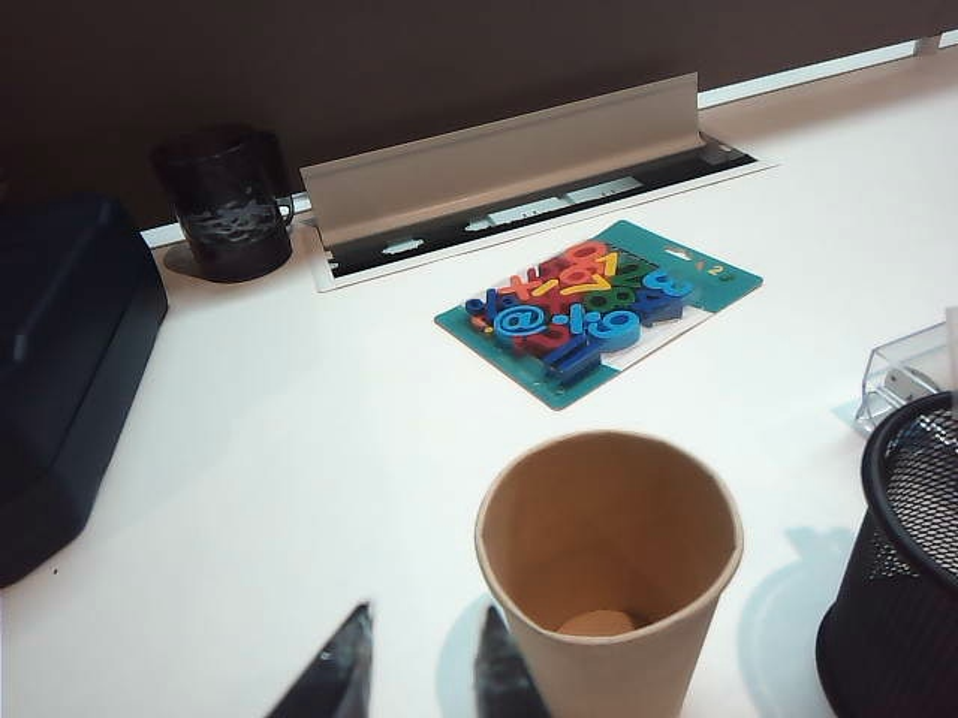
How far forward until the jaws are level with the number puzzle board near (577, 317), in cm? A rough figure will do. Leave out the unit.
31

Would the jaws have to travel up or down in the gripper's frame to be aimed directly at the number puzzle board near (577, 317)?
down

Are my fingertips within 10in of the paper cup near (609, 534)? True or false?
true

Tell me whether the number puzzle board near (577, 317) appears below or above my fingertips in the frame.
above

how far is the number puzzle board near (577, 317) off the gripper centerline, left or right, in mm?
58 right

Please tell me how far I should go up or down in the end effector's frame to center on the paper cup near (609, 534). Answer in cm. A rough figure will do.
9 down

